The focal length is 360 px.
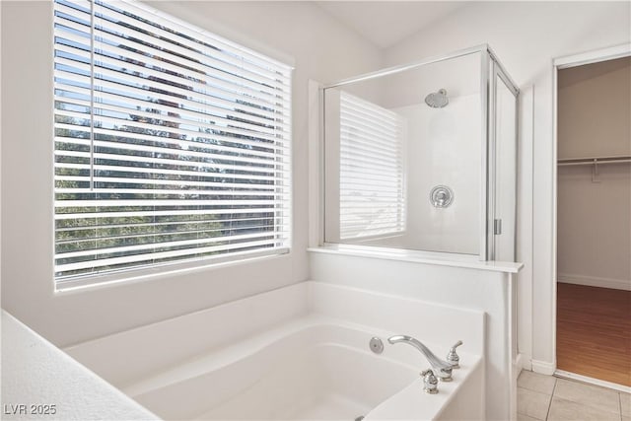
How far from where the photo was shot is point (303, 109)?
234 centimetres

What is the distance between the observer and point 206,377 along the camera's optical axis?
1542mm

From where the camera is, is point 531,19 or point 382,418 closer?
point 382,418

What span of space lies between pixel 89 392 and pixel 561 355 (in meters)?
3.10

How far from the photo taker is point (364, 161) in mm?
2416

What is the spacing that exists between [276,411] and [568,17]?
2951 mm

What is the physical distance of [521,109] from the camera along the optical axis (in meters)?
2.50

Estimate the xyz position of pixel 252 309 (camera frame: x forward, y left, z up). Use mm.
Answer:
(1985, 344, -542)

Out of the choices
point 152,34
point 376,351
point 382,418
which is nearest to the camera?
point 382,418

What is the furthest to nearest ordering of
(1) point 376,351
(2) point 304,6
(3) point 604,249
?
(3) point 604,249
(2) point 304,6
(1) point 376,351

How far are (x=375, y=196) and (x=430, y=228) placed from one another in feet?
1.37

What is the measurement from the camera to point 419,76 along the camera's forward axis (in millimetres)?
2117

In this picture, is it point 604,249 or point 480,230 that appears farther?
point 604,249

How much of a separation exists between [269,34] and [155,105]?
875mm

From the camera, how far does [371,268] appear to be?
2121 mm

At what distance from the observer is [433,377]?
1.41 meters

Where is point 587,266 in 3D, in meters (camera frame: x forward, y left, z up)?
(4.49, -3.38, -0.70)

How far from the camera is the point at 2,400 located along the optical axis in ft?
1.63

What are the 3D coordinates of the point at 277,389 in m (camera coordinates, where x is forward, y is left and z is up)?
(1.79, 0.19, -0.89)

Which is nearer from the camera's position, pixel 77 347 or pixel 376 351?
pixel 77 347

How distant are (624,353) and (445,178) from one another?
2.02 metres

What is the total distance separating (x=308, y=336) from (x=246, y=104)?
4.46 feet

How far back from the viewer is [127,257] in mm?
1514
